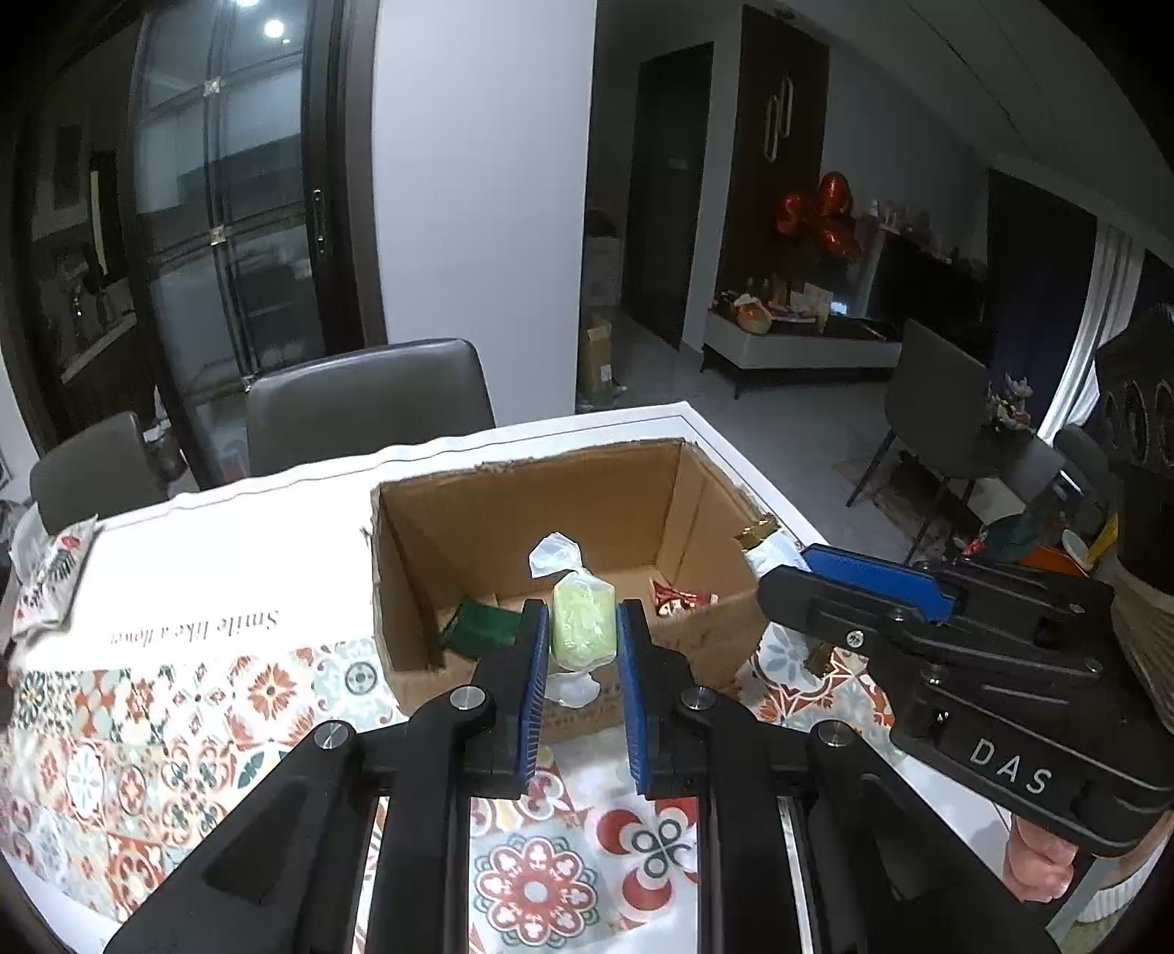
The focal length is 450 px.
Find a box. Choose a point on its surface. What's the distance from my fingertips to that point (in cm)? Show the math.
Where the fingertips would meet: at (580, 617), depth ≈ 13.1 cm
Box: at (596, 329), depth ≈ 140.8 cm
Forward = object depth − fingertip depth = 140.8 − 13.1 = 127.7 cm
Right of the fingertips ≈ 5.0 cm
Down from the fingertips ≈ -59.0 cm
Total distance = √(forward² + right² + down²) = √(127.7² + 5.0² + (-59.0)²) = 140.8 cm
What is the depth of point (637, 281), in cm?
307.9
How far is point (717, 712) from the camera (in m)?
0.074
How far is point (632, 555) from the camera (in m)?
0.402
